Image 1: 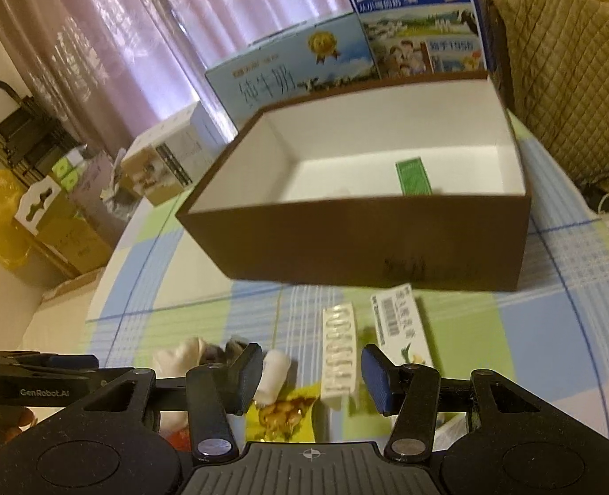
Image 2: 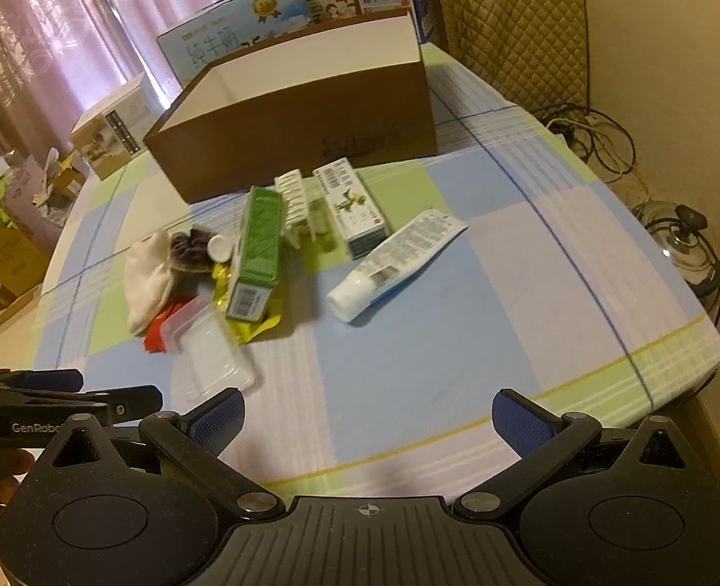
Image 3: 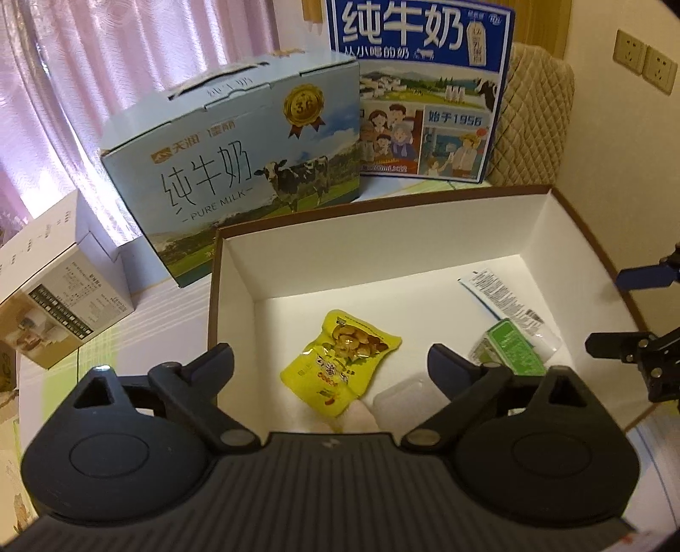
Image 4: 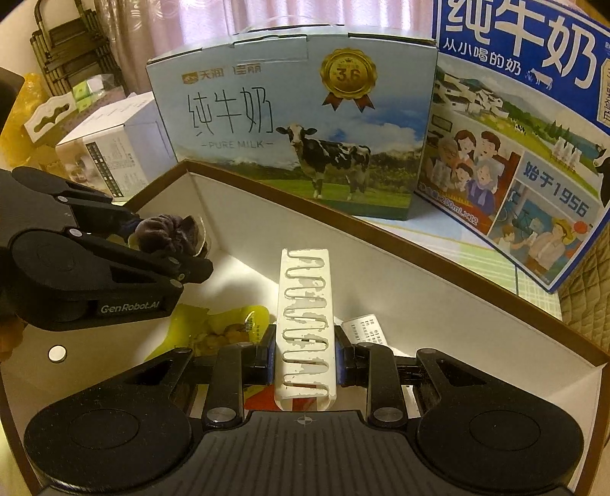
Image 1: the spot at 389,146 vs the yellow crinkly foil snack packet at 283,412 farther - the spot at 389,146
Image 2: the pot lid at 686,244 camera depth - 412 millimeters
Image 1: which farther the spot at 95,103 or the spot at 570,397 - the spot at 95,103
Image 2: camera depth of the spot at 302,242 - 376 millimeters
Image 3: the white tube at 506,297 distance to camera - 320 millimeters
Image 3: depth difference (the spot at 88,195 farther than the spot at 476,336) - 690 millimeters
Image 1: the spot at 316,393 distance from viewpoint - 272 millimeters
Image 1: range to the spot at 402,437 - 58 millimeters
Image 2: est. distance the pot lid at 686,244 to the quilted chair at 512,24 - 620 millimeters
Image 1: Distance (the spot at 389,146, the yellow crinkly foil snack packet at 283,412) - 390 millimeters
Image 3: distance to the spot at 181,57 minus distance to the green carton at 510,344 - 631 millimeters
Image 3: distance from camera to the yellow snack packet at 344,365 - 282 millimeters
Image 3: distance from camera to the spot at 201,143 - 261 millimeters
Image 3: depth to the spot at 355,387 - 270 millimeters
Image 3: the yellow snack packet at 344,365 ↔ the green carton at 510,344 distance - 151 millimeters
